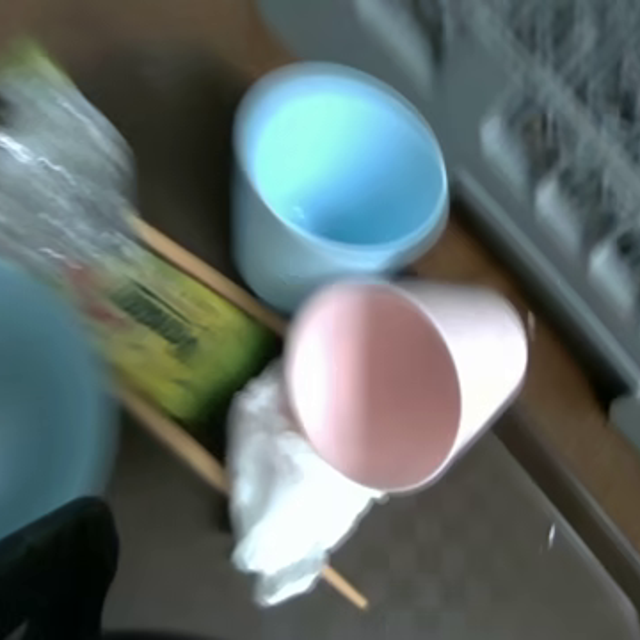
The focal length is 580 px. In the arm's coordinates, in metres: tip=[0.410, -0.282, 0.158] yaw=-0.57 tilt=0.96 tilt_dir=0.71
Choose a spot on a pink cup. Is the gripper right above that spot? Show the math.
Pink cup: pixel (408, 352)
Where the gripper would land: (250, 560)
Offset right in the image ≈ 0.038 m
Offset up in the image ≈ 0.066 m
Image right, in the arm's axes = (cos(yaw), sin(yaw)) = (cos(-0.57), sin(-0.57)) = (0.842, -0.540)
Image up, in the arm's axes = (-sin(yaw), cos(yaw)) = (0.540, 0.842)
Move = offset right × image right + offset up × image up = 0.038 × (0.842, -0.540) + 0.066 × (0.540, 0.842) = (0.068, 0.035) m
Goal = tip + move = (0.410, -0.282) + (0.068, 0.035) = (0.478, -0.247) m
Distance to move = √(0.068² + 0.035²) = 0.076 m
Lined up (within 0.02 m)? 0.076 ≥ 0.02, so no
